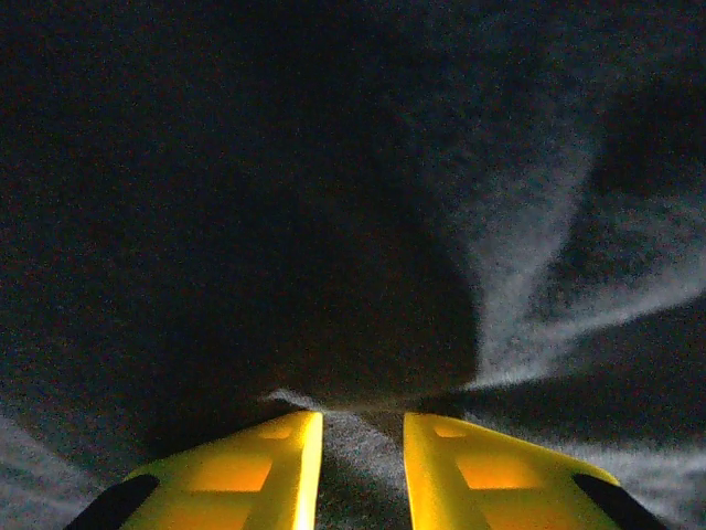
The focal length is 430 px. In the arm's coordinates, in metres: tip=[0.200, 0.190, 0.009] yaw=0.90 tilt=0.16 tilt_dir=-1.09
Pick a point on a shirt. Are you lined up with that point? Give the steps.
Shirt: pixel (364, 320)
Going straight down, the gripper lands at: (361, 423)
Gap right in the picture: about 0.001 m
Gap up in the picture: about 0.030 m
Picture right, in the arm's axes = (cos(yaw), sin(yaw)) = (cos(0.90), sin(0.90)) = (0.622, 0.783)
Picture up, in the arm's axes = (-sin(yaw), cos(yaw)) = (-0.783, 0.622)
Move = gap right * picture right + gap up * picture up = 0.001 * (0.622, 0.783) + 0.030 * (-0.783, 0.622) = (-0.023, 0.019) m
New position = tip + move = (0.200, 0.190) + (-0.023, 0.019) = (0.177, 0.209) m
Distance to move = sqrt((-0.023)^2 + 0.019^2) = 0.030 m
Lined up (within 0.02 m)? 0.030 >= 0.02, so no
